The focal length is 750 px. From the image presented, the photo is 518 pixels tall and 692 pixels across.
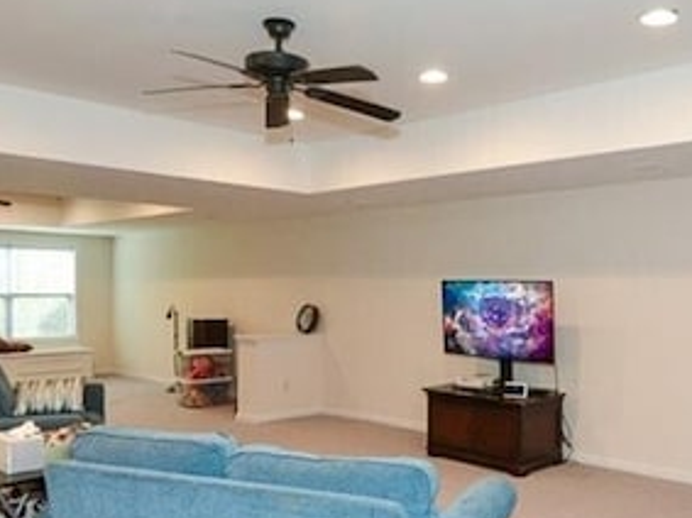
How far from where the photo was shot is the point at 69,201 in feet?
34.8

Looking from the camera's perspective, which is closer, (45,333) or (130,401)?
(130,401)

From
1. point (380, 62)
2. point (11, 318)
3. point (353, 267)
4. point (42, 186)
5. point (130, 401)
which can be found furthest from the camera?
point (11, 318)

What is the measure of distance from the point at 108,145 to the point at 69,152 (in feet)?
0.87

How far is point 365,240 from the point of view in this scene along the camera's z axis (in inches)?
299

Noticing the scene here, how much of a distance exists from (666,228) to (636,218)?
0.82 ft

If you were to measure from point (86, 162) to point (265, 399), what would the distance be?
353cm

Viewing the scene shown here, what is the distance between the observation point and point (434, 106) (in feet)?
16.4

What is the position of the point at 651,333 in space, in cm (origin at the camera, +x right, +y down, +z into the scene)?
(225, 55, 523)

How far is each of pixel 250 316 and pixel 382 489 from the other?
23.3 ft

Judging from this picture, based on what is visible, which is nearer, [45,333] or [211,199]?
[211,199]

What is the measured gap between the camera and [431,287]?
692 cm

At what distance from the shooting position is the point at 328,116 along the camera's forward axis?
532 centimetres

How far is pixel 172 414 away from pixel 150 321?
3.09 meters

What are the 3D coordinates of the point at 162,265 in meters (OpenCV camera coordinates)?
(-2.55, 0.13, 10.96)

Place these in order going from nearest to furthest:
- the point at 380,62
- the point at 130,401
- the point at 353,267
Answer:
the point at 380,62
the point at 353,267
the point at 130,401

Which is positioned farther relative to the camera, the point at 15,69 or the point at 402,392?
the point at 402,392

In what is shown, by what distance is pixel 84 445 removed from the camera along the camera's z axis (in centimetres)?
279

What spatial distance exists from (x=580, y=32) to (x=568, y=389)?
305 centimetres

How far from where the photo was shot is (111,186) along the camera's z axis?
20.1ft

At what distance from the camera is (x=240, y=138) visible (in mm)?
5971

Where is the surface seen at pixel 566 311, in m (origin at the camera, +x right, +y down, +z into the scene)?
(1.76, 0.42, 5.76)

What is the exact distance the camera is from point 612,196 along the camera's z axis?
553 cm
